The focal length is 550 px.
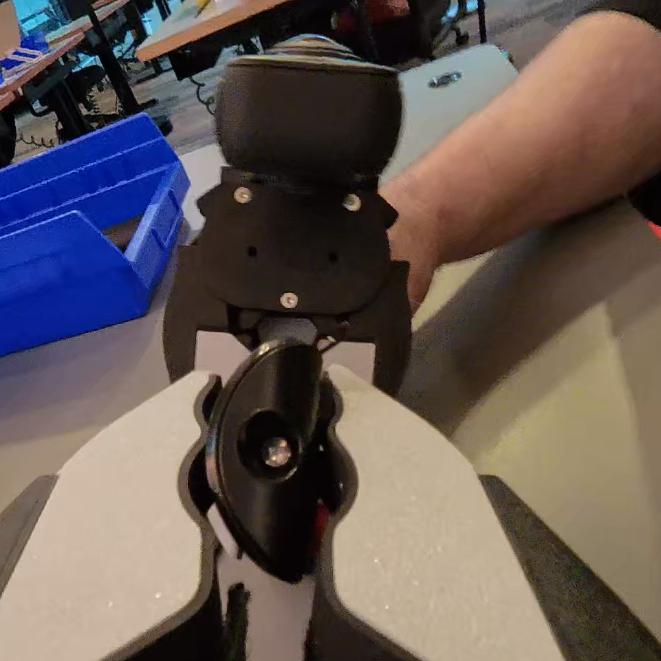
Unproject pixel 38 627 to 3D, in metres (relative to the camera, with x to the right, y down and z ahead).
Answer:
(-0.036, 0.036, 0.059)

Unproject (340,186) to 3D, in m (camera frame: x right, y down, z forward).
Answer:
(0.000, -0.051, 0.222)

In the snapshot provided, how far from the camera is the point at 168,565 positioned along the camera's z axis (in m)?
0.069

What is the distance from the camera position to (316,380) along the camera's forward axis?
0.349 feet

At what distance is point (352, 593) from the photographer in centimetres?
6.8

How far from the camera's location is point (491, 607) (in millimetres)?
69

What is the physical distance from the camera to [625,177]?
0.369 m

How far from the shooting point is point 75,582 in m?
0.065

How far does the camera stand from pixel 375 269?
218 mm

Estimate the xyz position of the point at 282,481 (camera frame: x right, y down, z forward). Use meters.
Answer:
(-0.009, 0.027, 0.093)

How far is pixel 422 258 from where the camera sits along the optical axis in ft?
0.950

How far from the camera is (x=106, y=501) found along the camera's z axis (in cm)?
8.0
